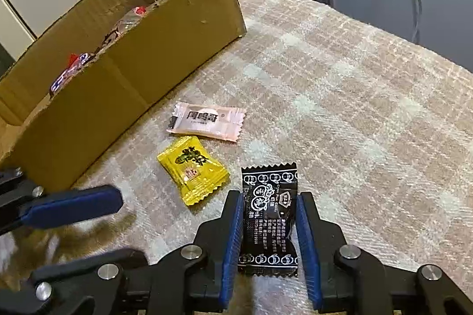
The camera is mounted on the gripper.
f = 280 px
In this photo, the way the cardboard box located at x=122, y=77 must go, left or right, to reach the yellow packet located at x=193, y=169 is right.
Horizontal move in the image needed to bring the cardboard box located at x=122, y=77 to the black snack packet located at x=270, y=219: right.
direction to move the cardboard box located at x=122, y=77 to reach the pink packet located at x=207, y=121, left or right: right
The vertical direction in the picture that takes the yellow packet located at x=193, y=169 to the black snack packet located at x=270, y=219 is down.
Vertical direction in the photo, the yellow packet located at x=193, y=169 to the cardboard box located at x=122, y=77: up.
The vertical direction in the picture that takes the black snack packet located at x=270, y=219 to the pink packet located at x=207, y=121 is up.
